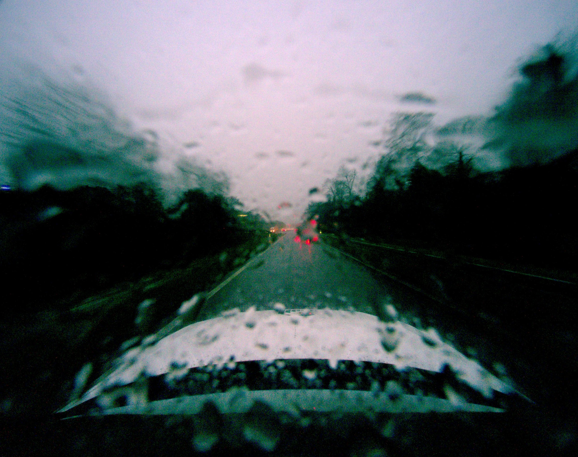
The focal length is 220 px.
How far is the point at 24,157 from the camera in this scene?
7.00 metres

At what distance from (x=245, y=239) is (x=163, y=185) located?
17789 millimetres

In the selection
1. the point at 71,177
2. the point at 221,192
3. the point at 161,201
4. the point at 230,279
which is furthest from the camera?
the point at 221,192

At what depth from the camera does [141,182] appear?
10623 mm

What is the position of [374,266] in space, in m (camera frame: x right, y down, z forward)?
(3.17, 1.50, 8.46)

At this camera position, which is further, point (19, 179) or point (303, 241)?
point (303, 241)

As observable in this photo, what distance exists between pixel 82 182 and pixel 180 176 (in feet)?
21.3

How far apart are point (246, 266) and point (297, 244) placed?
18.8m

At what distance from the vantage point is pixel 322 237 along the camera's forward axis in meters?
30.2

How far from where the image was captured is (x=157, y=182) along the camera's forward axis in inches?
453

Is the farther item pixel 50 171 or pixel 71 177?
pixel 71 177

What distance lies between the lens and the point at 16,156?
7.12 m

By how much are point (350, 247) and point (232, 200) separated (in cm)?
1314

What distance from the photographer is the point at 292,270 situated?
794 cm

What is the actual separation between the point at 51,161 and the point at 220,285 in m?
8.15

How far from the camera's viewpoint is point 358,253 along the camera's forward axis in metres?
12.1

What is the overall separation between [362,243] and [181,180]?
13902 millimetres

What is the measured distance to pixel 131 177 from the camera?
11.0 metres

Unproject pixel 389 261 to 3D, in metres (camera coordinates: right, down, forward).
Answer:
(3.95, 1.37, 8.81)

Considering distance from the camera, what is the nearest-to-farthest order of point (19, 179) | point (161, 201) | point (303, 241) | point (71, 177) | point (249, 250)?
point (19, 179), point (71, 177), point (161, 201), point (249, 250), point (303, 241)

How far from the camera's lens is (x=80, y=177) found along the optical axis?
8.50m

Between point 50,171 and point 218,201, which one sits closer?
point 50,171

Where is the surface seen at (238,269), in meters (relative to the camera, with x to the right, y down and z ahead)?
(-2.03, 1.57, 8.09)
